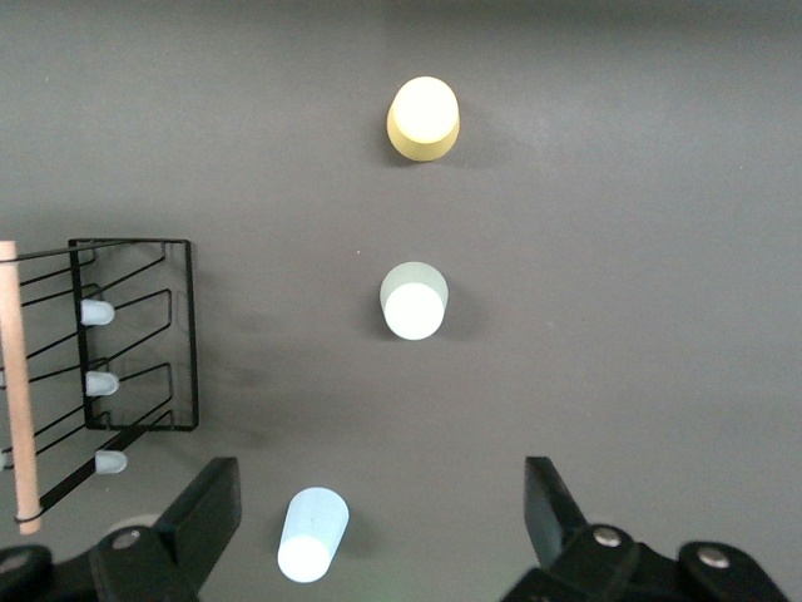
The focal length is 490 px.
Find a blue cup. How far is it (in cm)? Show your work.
Location: (313, 536)
Opposite edges: (284, 526), (339, 544)
Apparent span = √((339 − 284)² + (544 − 526)²) = 58 px
Real span ≈ 6.5 cm
Depth = focal length × real span / apparent span = 490 × 6.5 / 58 = 54.9 cm
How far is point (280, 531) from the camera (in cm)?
61.0
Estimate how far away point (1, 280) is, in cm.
36.8
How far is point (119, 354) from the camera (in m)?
0.552
